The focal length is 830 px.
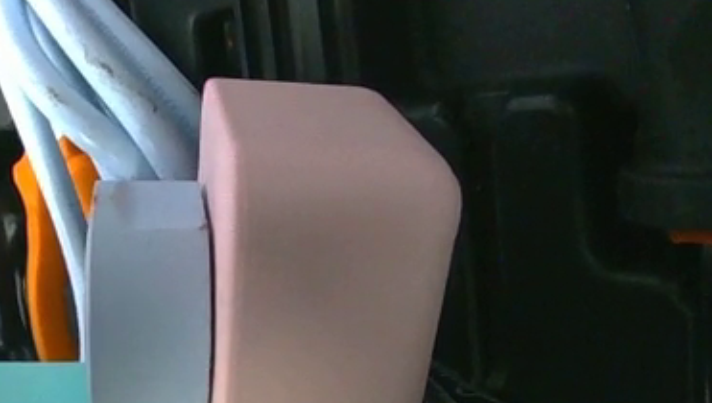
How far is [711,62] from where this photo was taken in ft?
0.365

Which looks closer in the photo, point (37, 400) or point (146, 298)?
point (146, 298)

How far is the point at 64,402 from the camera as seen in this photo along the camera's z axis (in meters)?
0.119

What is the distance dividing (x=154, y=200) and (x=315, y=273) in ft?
0.086

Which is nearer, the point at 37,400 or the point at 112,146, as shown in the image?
the point at 37,400

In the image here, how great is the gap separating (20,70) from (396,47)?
7.0 cm

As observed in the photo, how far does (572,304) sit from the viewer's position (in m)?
0.136

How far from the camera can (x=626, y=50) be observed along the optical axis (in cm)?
13.1

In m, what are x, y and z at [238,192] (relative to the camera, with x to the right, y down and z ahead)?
(-0.013, -0.001, 0.091)

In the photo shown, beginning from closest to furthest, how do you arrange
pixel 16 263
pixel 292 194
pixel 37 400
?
pixel 292 194
pixel 37 400
pixel 16 263

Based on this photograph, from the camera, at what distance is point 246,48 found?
15.5 centimetres

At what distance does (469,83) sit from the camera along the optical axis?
0.489 feet

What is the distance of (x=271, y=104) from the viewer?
4.35 inches

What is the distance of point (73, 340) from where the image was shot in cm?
23.8

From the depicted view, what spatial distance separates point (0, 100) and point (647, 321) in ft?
0.590

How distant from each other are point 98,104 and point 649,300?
0.096m

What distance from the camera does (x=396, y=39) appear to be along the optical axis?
15.0cm

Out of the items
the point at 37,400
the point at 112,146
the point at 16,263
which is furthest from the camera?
the point at 16,263

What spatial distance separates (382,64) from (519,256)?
0.040 metres

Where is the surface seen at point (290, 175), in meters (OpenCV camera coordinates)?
(-0.007, -0.003, 0.092)

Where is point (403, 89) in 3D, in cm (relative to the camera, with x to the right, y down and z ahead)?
(0.8, -2.0, 15.2)

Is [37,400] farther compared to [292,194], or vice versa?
[37,400]

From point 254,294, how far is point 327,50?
6.3 cm
